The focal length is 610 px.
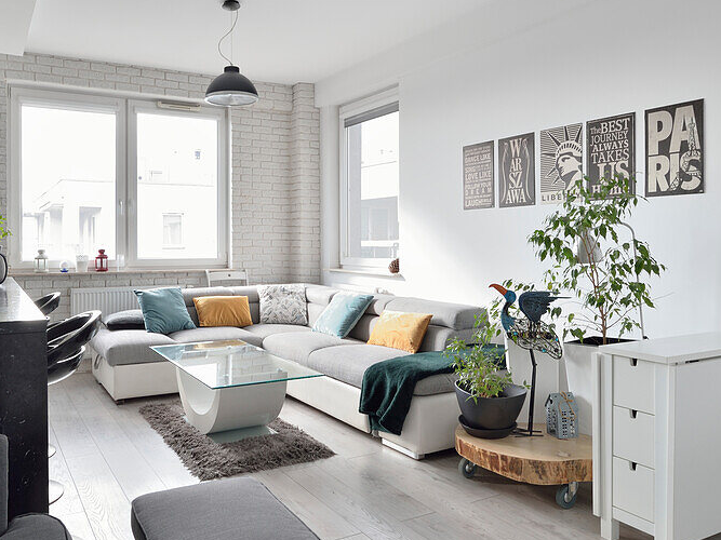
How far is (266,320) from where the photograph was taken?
5753 millimetres

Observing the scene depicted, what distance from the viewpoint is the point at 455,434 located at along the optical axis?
10.8ft

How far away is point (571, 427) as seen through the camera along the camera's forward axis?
10.4 feet

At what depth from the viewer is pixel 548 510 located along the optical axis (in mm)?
2922

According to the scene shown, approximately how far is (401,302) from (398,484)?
1832mm

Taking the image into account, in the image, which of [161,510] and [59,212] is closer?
[161,510]

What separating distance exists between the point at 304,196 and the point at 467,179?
7.69ft

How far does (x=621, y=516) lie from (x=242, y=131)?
16.7 feet

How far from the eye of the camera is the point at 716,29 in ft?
10.9

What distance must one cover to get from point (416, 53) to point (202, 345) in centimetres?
300

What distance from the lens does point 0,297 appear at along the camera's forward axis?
2117 mm

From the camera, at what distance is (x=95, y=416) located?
13.4 ft

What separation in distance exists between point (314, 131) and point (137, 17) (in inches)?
101

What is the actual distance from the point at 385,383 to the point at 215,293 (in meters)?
2.61

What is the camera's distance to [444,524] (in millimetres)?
2714

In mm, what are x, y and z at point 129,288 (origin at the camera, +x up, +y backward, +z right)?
(-185, -5693, -2255)

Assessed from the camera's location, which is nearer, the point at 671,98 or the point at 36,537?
the point at 36,537

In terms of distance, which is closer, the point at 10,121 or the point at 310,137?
the point at 10,121

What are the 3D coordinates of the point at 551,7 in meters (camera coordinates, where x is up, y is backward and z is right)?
(1.69, -4.06, 1.21)

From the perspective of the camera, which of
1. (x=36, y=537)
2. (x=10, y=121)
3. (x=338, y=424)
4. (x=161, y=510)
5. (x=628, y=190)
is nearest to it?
(x=36, y=537)

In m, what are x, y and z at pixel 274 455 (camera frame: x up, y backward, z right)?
(-1.04, -3.42, -0.50)

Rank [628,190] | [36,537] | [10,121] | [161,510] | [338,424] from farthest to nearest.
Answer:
[10,121] > [338,424] > [628,190] > [161,510] > [36,537]

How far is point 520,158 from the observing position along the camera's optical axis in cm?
435
